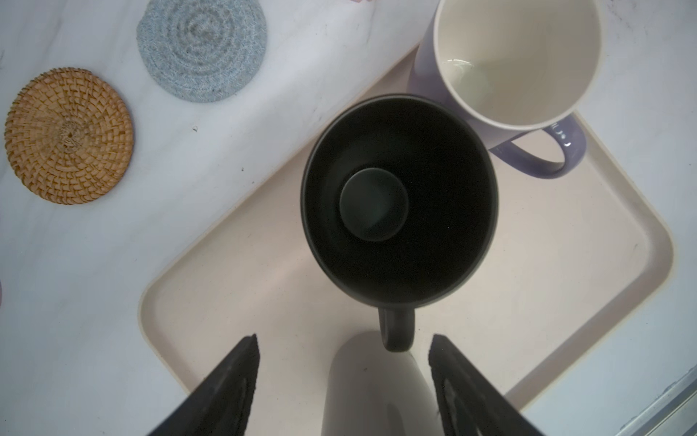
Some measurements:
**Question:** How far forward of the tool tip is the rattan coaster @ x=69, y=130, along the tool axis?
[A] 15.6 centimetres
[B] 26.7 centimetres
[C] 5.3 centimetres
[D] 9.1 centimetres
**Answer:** A

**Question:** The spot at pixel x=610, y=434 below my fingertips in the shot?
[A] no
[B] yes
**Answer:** B

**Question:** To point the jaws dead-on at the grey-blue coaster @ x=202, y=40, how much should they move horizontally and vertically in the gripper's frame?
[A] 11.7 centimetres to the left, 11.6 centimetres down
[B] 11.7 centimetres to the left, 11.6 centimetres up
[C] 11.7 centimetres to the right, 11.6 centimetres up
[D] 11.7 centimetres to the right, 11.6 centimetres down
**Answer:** B

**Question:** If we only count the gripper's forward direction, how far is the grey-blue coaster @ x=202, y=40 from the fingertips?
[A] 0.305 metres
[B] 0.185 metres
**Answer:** B

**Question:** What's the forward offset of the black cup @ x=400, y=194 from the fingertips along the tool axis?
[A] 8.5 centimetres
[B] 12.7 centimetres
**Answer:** B

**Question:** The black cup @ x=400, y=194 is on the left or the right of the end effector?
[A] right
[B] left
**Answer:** A

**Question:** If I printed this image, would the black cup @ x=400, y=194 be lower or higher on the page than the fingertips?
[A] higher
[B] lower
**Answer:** A

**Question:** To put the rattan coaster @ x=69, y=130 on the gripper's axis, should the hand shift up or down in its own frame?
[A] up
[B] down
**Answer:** A

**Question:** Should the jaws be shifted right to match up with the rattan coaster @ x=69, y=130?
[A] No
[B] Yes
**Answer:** A

